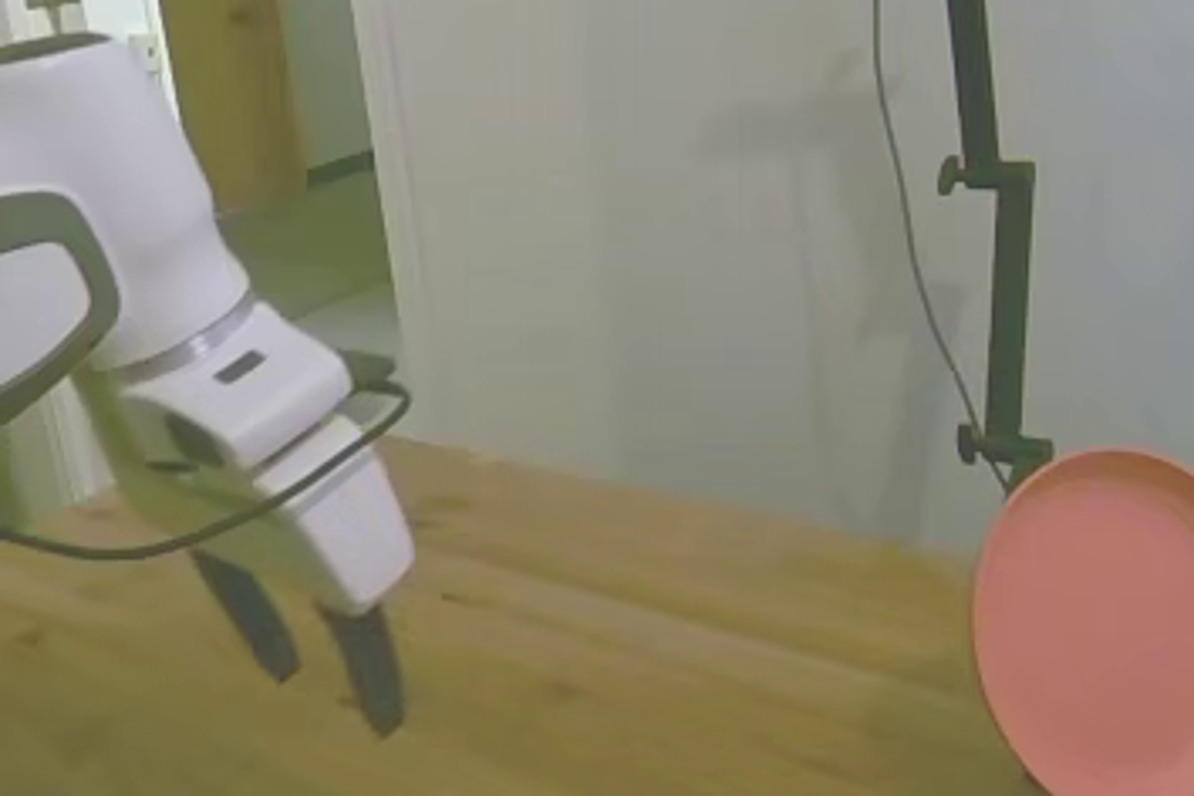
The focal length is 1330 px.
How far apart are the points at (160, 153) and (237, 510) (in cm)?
16.4
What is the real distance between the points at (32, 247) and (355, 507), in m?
0.165
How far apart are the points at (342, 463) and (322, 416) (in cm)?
2.1
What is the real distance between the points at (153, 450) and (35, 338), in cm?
9.3
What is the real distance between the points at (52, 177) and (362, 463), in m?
0.168
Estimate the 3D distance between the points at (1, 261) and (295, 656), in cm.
31.0
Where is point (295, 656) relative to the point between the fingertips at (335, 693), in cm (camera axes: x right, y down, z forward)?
-2.4, -0.9, 3.1
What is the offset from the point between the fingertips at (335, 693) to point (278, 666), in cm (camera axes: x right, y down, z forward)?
-3.2, -0.6, 2.4
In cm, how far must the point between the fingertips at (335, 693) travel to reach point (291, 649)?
4.1
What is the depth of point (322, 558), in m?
0.538
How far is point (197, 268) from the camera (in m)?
0.551
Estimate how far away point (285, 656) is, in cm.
69.1
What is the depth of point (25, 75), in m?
0.505
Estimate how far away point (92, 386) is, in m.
0.560
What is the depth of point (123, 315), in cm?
52.0
